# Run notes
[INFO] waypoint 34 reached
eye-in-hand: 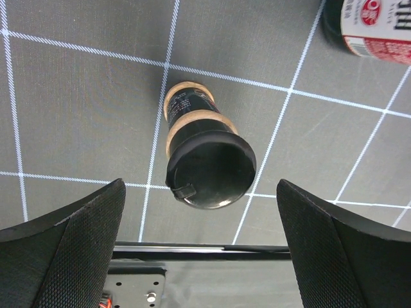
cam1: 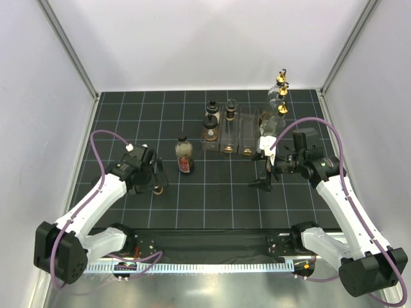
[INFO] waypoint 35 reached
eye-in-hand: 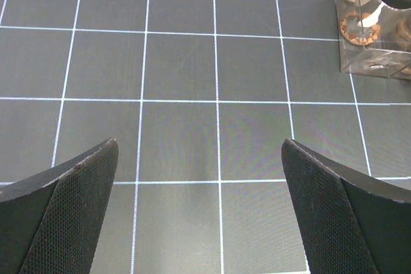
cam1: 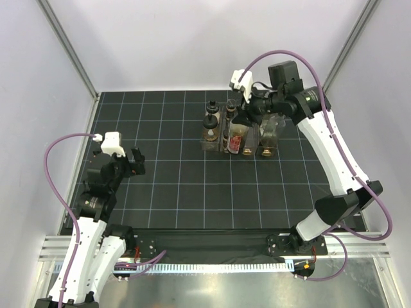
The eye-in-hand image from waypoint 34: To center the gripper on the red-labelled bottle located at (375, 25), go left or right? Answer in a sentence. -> With the gripper as reference, the red-labelled bottle located at (375, 25) sits to the right.
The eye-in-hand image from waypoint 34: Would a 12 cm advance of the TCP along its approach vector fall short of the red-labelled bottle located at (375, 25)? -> No.
